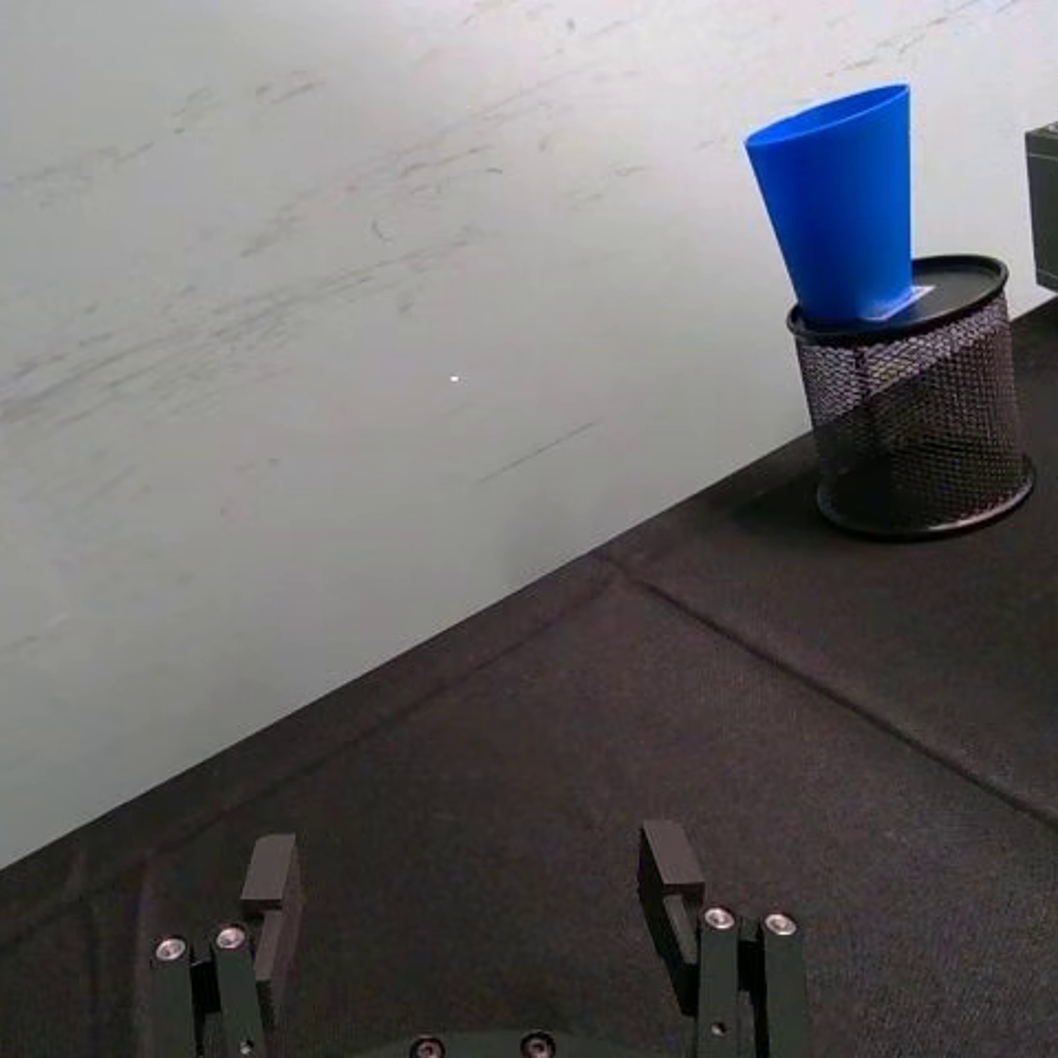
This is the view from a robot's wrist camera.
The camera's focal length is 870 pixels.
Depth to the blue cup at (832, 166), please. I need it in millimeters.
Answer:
~332 mm
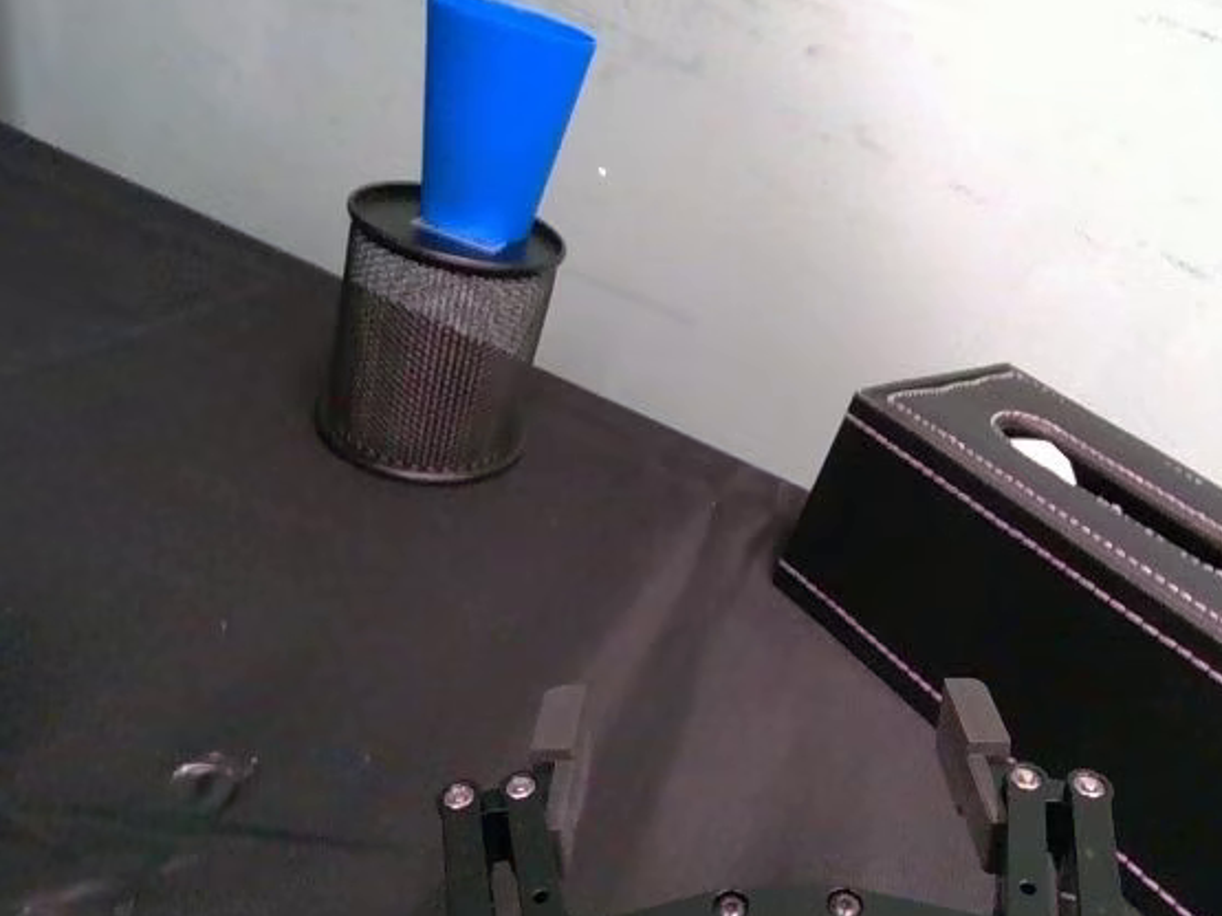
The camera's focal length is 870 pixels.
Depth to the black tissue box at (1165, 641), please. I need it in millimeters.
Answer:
~256 mm
